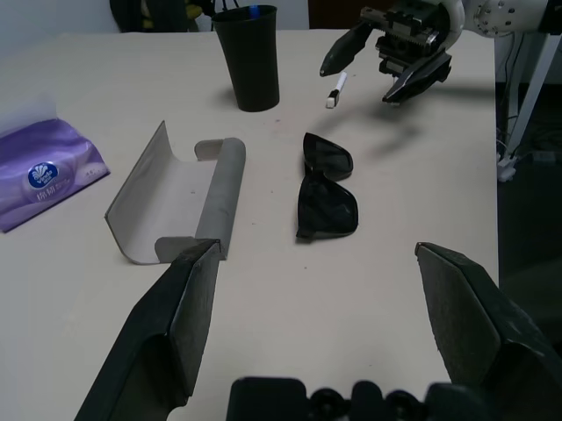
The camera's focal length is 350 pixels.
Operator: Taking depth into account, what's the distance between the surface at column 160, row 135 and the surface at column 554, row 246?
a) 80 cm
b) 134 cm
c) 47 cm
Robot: b
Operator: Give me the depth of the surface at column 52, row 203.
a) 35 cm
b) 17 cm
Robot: a
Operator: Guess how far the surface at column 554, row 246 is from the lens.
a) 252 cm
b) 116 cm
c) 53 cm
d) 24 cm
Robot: b
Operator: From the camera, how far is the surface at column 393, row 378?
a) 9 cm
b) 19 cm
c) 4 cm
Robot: b
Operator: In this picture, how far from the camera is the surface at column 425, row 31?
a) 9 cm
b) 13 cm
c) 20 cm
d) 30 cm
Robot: d
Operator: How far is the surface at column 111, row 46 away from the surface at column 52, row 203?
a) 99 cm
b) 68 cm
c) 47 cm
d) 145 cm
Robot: b
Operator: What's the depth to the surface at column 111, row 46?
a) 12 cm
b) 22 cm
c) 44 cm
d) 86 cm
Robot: d
